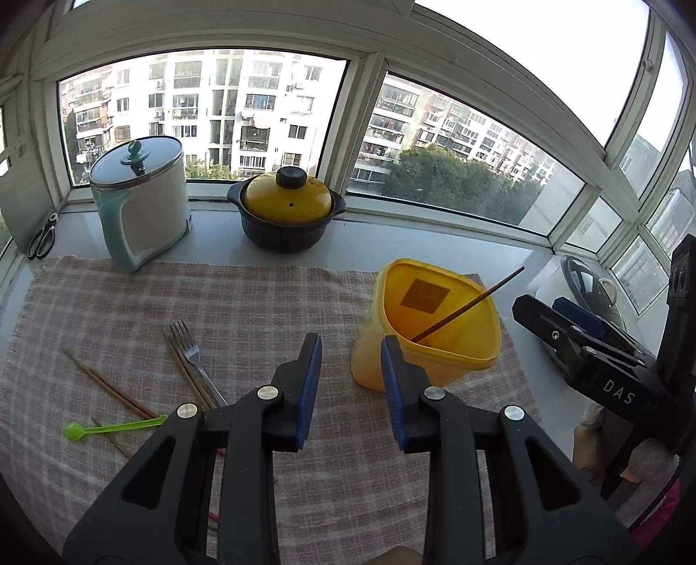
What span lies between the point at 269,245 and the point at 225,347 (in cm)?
18.2

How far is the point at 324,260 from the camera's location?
46.3 centimetres

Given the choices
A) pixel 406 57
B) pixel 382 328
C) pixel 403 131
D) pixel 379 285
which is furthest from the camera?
pixel 403 131

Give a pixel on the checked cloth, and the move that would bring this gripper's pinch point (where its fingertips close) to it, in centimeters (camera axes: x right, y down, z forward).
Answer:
(243, 300), offset (-15.0, 0.2, 23.0)

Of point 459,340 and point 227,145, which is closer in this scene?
point 459,340

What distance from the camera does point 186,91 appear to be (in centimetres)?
33.0

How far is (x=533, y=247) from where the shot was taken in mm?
793

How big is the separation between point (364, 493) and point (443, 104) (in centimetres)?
65.7

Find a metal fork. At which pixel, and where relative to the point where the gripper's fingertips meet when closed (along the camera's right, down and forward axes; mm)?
(192, 356), offset (-194, 66, 151)

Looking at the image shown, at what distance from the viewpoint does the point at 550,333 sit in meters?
0.120

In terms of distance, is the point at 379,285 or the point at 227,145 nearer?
the point at 379,285

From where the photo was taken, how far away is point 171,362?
0.267 m

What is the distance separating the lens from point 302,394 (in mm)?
78

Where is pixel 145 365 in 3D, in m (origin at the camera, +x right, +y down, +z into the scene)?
(-0.257, 0.114, 0.250)

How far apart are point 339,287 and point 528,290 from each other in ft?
1.714

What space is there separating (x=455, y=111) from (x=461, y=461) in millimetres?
597

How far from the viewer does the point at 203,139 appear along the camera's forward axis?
0.416 meters

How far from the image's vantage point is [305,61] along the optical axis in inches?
13.60

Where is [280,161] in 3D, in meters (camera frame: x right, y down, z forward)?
(-0.139, -0.229, 0.495)

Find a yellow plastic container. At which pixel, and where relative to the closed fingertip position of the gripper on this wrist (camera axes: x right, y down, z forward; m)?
(460, 335), offset (0.145, 0.045, 0.192)

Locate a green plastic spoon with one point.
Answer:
[114, 427]
